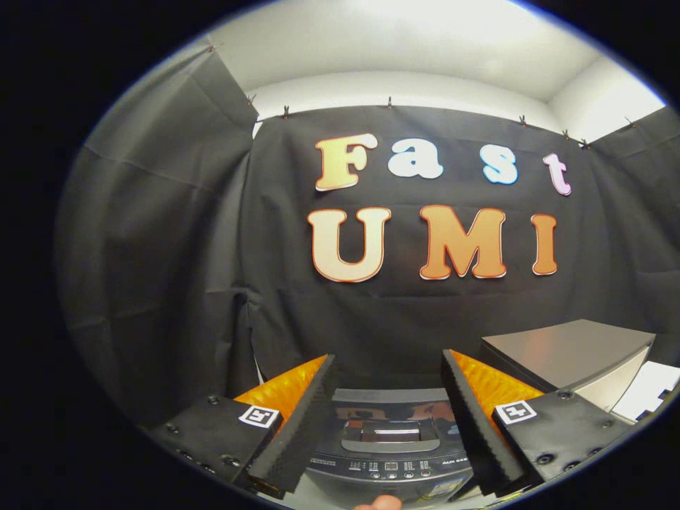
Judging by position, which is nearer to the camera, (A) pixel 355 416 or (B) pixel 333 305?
(A) pixel 355 416

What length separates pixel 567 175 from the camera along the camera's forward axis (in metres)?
0.716

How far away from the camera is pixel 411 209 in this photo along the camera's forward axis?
86.1 centimetres

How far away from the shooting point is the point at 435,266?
0.819m

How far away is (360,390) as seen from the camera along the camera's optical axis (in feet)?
1.918

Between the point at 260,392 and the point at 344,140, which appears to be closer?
the point at 260,392

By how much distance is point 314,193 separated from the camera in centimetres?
95.3

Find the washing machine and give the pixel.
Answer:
(389, 460)

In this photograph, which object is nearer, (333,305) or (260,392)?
(260,392)

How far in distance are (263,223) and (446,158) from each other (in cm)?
85.2

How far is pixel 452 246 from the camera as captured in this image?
0.811 metres

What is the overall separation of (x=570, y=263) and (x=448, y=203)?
0.724 meters

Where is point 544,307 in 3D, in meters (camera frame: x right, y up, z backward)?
(0.890, -0.268, -0.706)

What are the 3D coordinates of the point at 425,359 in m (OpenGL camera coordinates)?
(0.324, -0.484, -0.797)

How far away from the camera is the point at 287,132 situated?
0.991 metres

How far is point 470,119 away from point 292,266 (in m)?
1.202

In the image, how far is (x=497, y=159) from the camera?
811 mm

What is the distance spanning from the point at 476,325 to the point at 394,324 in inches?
13.15
